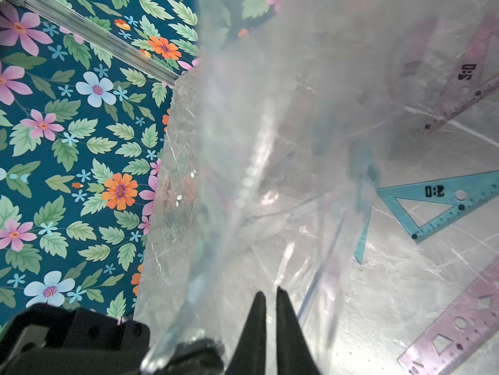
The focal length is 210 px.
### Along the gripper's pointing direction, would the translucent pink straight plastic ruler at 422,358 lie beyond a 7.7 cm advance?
No.

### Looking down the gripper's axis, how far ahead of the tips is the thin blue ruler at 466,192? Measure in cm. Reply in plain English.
Counting only the direction the gripper points, the thin blue ruler at 466,192 is ahead of the jaw tips by 11.8 cm.

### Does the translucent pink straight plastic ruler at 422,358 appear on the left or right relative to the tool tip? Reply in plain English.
Relative to the gripper, the translucent pink straight plastic ruler at 422,358 is on the right.

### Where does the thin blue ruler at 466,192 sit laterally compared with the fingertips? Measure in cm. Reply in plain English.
In the left-right direction, the thin blue ruler at 466,192 is displaced from the claw by 19.5 cm to the right.

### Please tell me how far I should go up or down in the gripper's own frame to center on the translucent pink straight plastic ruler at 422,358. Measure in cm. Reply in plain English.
In the end effector's frame, the vertical correction needed to align with the translucent pink straight plastic ruler at 422,358 is 14.6 cm down.

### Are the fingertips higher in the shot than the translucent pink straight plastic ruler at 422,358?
Yes.

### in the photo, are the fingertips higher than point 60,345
Yes.

